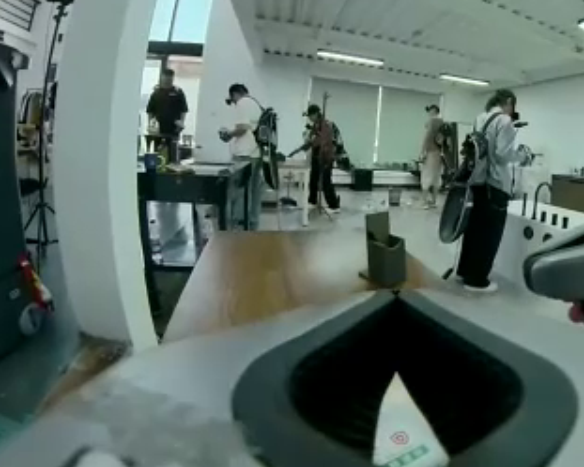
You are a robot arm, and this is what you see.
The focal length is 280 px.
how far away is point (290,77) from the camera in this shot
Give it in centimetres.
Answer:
505.3 centimetres
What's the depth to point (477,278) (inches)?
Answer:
73.8 inches
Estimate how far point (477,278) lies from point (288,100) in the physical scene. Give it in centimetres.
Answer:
471.5 centimetres
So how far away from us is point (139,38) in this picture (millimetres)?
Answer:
875 millimetres
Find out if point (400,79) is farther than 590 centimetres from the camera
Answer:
nope
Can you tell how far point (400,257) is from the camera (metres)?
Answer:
0.663 metres
